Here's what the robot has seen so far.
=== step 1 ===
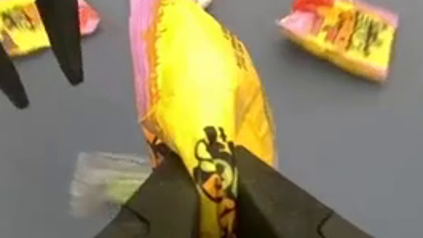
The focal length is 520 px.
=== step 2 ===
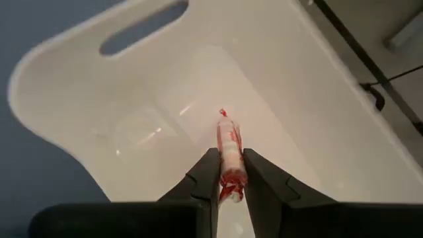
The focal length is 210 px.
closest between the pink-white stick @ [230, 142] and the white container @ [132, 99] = pink-white stick
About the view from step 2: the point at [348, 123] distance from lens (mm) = 128
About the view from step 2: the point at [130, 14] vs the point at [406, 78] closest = point at [130, 14]
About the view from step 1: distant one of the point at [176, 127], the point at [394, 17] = point at [394, 17]
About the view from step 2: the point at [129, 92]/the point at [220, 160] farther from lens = point at [129, 92]
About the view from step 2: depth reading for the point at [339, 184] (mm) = 166
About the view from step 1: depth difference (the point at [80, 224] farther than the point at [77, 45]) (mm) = 50
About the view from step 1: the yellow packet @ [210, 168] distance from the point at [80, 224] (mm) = 190
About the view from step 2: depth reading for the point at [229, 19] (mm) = 159
